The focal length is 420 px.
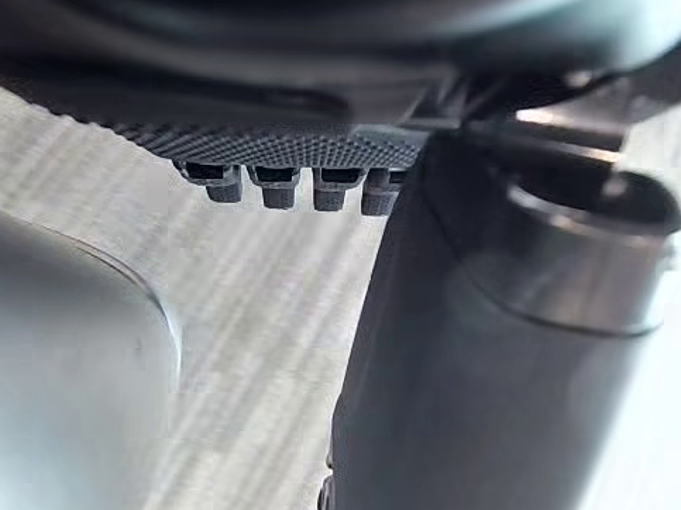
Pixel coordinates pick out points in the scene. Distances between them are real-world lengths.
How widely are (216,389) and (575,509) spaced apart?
2.100ft

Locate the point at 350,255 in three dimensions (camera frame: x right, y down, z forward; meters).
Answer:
(0.016, 0.001, 0.750)

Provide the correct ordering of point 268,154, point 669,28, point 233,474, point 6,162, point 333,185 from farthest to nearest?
1. point 233,474
2. point 6,162
3. point 333,185
4. point 268,154
5. point 669,28

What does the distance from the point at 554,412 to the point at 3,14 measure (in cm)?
8.9

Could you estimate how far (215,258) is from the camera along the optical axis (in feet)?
2.052

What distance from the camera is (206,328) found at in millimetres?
619

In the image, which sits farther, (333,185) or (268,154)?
(333,185)

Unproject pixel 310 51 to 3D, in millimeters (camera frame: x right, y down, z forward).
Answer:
(-3, -23, 46)

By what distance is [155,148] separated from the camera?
0.284 feet

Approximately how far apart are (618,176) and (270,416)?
696 millimetres

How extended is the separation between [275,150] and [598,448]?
0.218 feet

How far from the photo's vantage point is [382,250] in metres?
0.065

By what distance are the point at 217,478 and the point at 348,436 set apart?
67.2cm

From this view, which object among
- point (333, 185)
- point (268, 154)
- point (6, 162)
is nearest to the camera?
point (268, 154)

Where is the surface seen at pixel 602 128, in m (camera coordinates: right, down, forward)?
(0.028, -0.014, 0.047)

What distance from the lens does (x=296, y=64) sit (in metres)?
0.048

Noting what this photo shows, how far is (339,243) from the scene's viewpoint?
2.422ft

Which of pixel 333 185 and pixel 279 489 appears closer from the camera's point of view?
pixel 333 185

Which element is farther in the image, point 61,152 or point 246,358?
point 246,358

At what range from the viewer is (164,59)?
0.049 m

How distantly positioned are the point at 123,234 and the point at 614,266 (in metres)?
0.612

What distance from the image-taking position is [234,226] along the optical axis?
641 mm

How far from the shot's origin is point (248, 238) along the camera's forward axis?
653 millimetres
